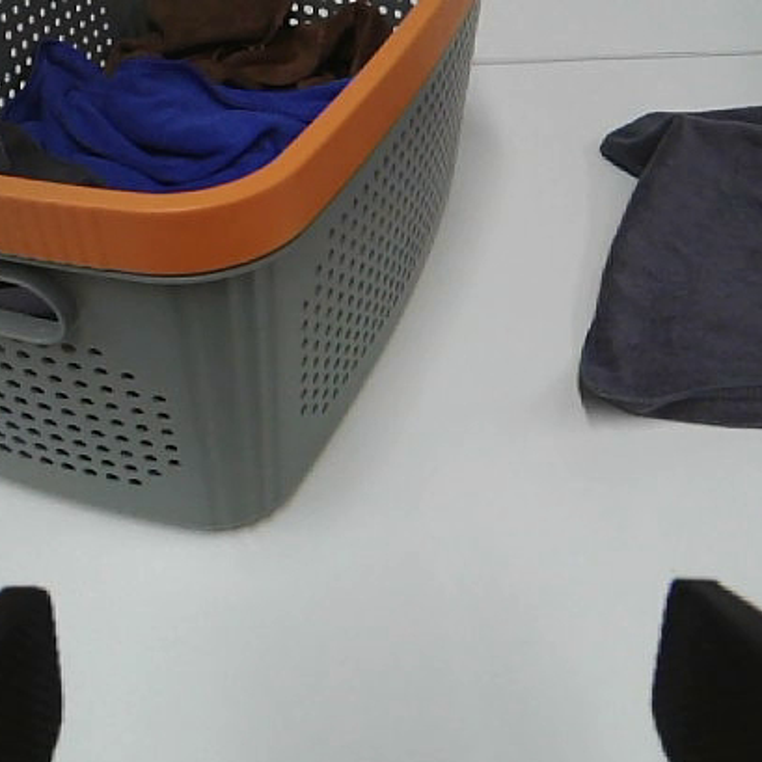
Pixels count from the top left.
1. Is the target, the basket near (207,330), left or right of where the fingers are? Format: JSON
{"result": "left"}
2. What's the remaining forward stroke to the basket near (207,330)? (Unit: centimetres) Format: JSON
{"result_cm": 19.7}
